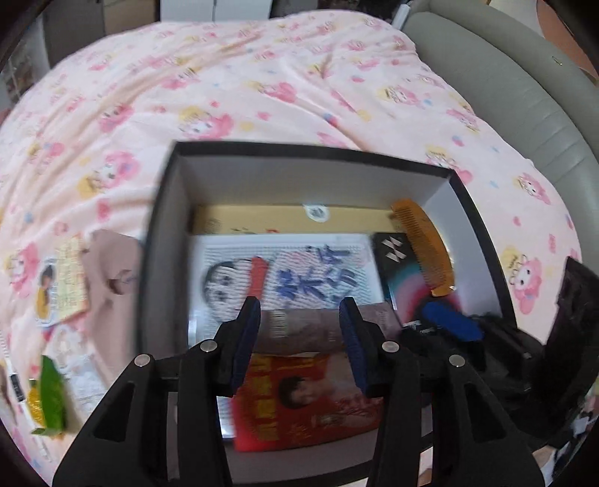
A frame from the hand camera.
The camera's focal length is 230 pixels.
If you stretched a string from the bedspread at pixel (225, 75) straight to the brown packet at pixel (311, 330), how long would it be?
approximately 47.7 cm

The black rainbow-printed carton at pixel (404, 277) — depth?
approximately 20.5 cm

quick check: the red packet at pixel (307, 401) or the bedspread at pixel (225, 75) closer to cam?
the red packet

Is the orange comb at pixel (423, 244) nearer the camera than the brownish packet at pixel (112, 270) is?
no

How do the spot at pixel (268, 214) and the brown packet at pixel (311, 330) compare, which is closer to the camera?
the brown packet at pixel (311, 330)

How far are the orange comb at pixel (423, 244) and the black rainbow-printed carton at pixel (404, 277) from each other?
approximately 5.1 cm

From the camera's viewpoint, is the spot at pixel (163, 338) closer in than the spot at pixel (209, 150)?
yes

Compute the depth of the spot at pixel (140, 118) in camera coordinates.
approximately 26.9 cm

